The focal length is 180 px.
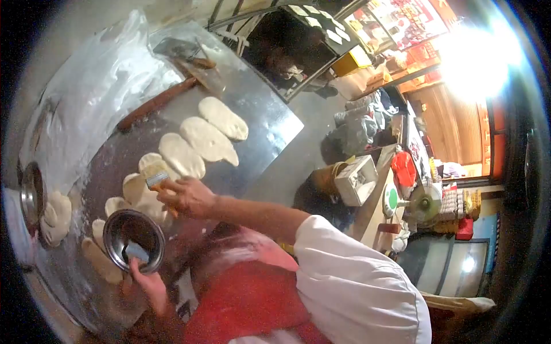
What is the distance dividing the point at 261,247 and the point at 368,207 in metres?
0.946

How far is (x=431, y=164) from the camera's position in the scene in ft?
5.081

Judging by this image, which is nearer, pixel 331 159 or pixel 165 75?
pixel 165 75

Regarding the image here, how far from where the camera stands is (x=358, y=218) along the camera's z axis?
1.140 metres

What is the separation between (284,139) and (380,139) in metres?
1.494

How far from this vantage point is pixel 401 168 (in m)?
1.172

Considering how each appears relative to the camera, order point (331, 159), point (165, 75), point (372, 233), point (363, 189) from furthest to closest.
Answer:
point (331, 159) > point (363, 189) > point (372, 233) > point (165, 75)

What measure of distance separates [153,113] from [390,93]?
216.8 cm

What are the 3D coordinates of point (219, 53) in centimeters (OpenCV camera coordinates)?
(-20.7, -48.4, 55.9)

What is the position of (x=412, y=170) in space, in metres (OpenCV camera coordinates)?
(1.221, -0.036, 1.166)

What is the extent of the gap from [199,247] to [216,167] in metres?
0.263

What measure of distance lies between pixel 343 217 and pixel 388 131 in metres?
1.124

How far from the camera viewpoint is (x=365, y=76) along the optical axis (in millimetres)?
2167

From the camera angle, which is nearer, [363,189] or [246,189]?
[246,189]

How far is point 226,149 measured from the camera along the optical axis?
54.5cm

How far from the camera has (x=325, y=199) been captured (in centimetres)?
145.0

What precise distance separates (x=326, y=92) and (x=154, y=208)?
1.889 metres

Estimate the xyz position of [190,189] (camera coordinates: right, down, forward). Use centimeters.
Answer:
(-17.5, 3.2, 35.4)

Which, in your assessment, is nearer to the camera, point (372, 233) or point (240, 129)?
point (240, 129)

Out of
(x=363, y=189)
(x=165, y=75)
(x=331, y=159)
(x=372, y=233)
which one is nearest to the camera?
(x=165, y=75)

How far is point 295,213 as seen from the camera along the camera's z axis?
1.198ft

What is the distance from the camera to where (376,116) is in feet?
5.004

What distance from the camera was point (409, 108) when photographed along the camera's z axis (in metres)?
1.404
